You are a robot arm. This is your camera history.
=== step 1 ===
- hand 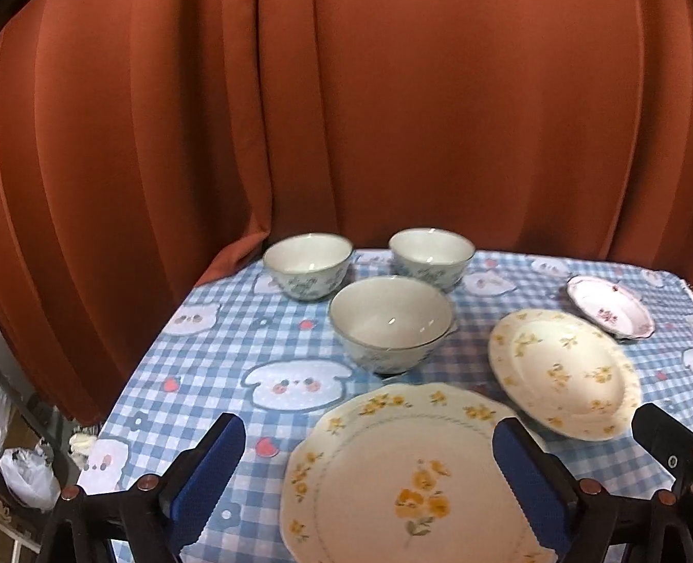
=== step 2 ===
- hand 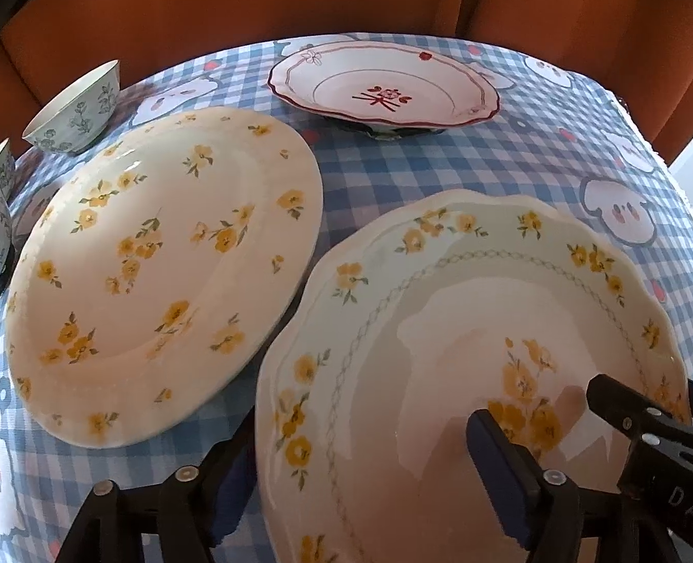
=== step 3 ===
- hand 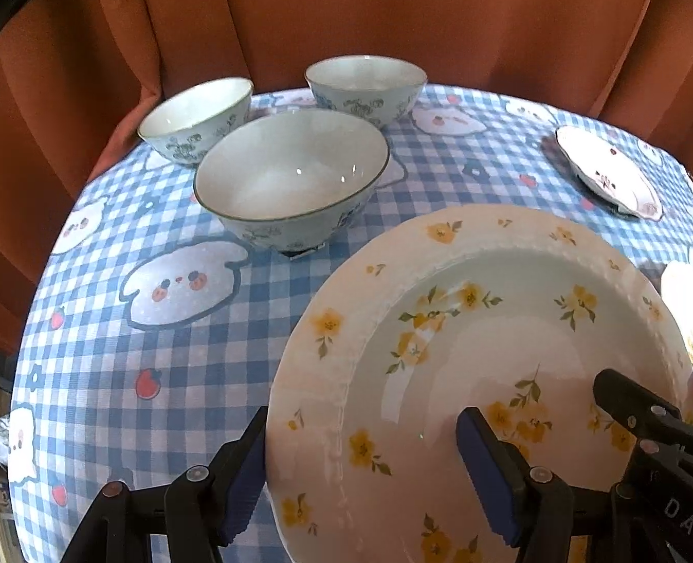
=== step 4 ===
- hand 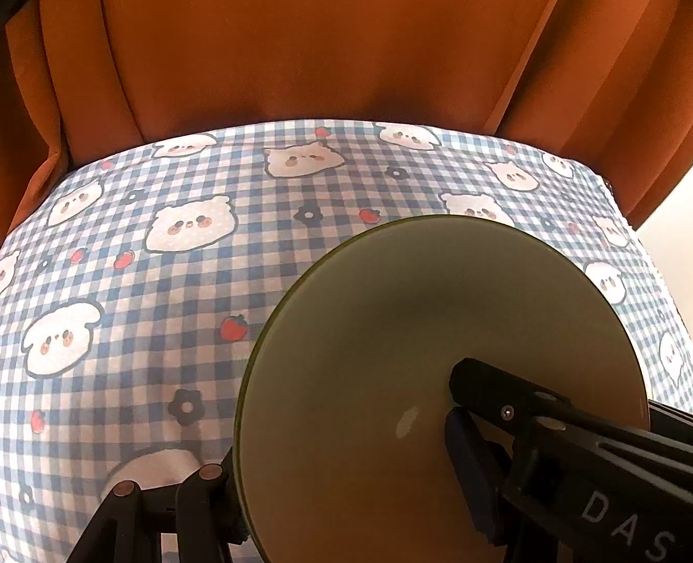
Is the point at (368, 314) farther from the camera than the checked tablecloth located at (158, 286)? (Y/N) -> N.
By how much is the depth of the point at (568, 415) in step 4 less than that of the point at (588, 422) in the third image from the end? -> 49 mm.
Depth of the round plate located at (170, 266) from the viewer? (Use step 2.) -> Roughly 149 mm.
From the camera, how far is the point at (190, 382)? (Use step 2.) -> Roughly 95 mm.
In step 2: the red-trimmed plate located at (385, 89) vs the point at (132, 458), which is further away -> The red-trimmed plate located at (385, 89).
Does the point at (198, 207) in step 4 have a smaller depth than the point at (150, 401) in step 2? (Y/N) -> N.
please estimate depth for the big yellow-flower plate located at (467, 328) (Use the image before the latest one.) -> Roughly 130 mm.
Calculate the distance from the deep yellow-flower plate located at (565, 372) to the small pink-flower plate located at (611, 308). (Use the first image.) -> Roughly 239 mm.
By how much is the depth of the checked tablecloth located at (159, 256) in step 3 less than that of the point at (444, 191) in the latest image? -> 146 mm.
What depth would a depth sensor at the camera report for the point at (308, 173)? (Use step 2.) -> Roughly 142 mm.
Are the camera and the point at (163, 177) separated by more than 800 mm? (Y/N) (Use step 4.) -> N.
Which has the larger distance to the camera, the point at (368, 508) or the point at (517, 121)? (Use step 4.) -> The point at (517, 121).
